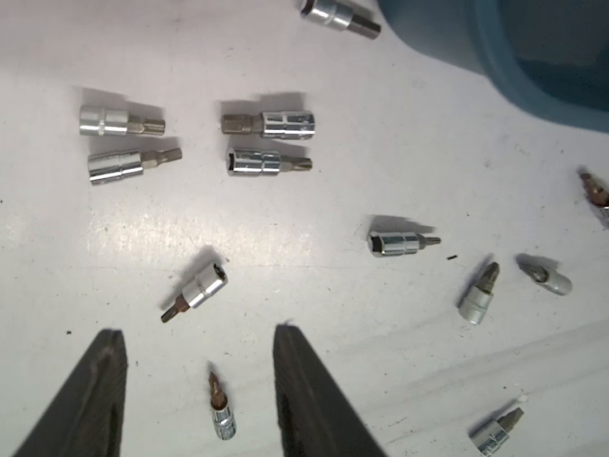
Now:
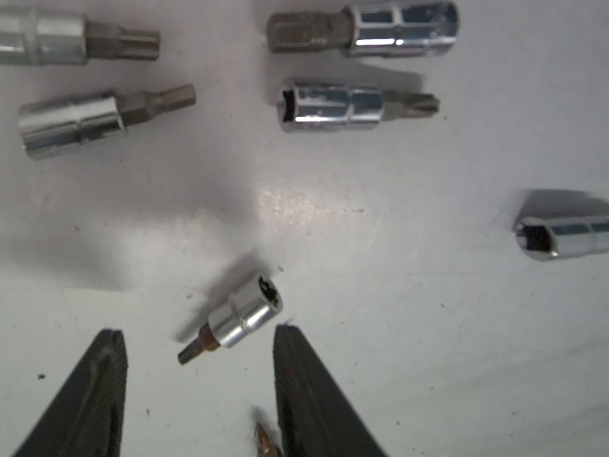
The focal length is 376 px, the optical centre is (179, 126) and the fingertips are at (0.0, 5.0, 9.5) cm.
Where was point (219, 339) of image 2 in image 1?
[189, 302]
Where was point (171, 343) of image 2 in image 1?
[157, 309]
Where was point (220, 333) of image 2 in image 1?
[189, 299]
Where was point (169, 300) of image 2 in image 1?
[157, 279]
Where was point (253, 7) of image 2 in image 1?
[214, 110]
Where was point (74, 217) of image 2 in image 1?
[105, 222]
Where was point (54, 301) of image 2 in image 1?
[85, 277]
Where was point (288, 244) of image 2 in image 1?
[232, 244]
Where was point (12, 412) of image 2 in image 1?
[45, 359]
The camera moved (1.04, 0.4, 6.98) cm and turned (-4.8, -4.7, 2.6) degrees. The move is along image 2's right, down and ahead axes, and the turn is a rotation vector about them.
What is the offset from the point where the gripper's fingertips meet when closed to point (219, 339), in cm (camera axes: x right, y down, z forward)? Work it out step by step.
In image 1: (189, 302)
Lens distortion: small
Corrected for the turn = (189, 302) rotated by (4.8, 4.7, -2.6) degrees = (226, 265)
Disparity in y = 265 − 339 = -74 px
Pixels from centre = 265 − 126 = 139 px
Depth = (focal length × move down − pixels from centre × move ahead) ÷ disparity = (376 × 0.4 − 139 × 6.98) ÷ (-74) = (150.4 − 970.22) ÷ (-74) = -819.82 ÷ (-74) = 11.1 cm
Right of the camera ≈ 1.2 cm
Down from the camera ≈ 5.9 cm
From the fingertips = (right, down, depth) − fingertips = (1.2, 5.9, 11.1) − (0.0, 5.0, 9.5) = (1.2, 0.9, 1.6) cm
Between the fingers? maybe
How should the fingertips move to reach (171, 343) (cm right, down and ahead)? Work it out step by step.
In image 1: (157, 309)
Lens distortion: small
Corrected for the turn = (157, 309) rotated by (4.8, 4.7, -2.6) degrees = (195, 271)
Disparity in y = 271 − 343 = -72 px
Pixels from centre = 271 − 126 = 145 px
Depth = (focal length × move down − pixels from centre × move ahead) ÷ disparity = (376 × 0.4 − 145 × 6.98) ÷ (-72) = (150.4 − 1012.1) ÷ (-72) = -861.7 ÷ (-72) = 12.0 cm
Right of the camera ≈ -0.2 cm
Down from the camera ≈ 6.5 cm
From the fingertips = (right, down, depth) − fingertips = (-0.2, 6.5, 12.0) − (0.0, 5.0, 9.5) = (-0.2, 1.5, 2.5) cm
Between the fingers? no
